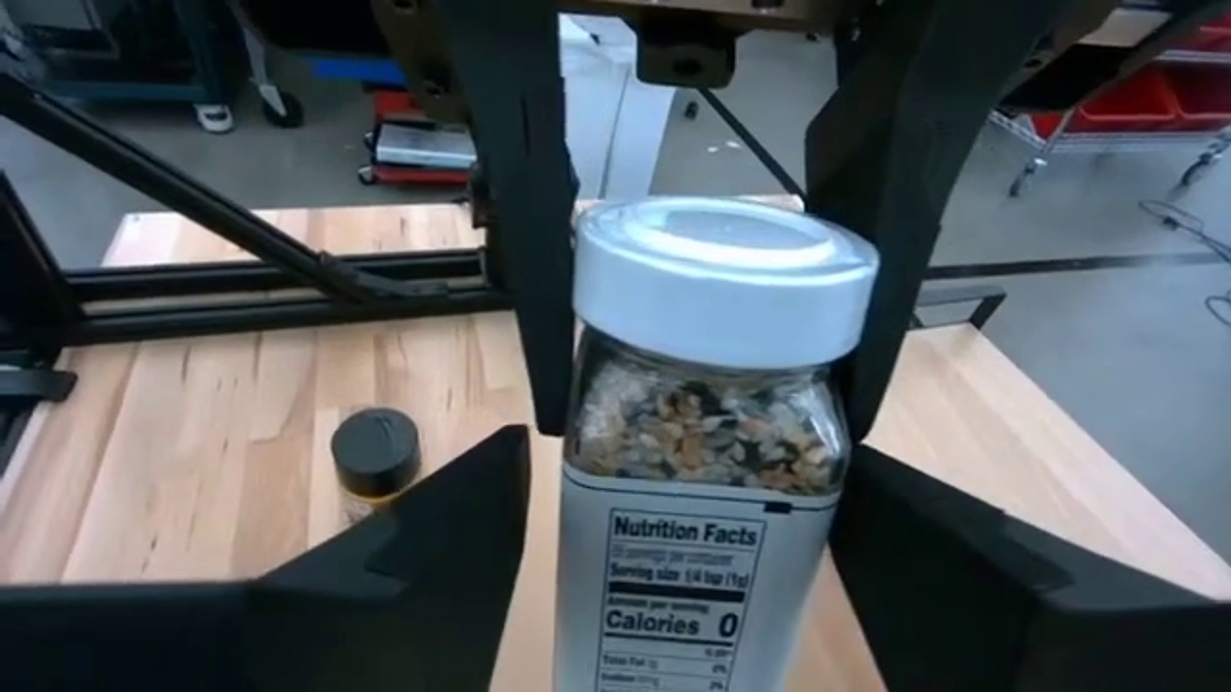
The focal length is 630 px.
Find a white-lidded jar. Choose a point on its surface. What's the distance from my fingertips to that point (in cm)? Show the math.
Where the fingertips would meet: pixel (679, 457), depth ≈ 10.9 cm
White-lidded jar: pixel (724, 281), depth ≈ 7.7 cm
Forward = object depth − fingertip depth = 7.7 − 10.9 = -3.2 cm
Right of the fingertips ≈ 0.3 cm
Down from the fingertips ≈ -2.7 cm
Distance = √(forward² + right² + down²) = √((-3.2)² + 0.3² + (-2.7)²) = 4.2 cm
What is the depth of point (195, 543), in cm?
39.1
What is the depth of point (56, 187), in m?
1.786
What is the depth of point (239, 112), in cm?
225.1
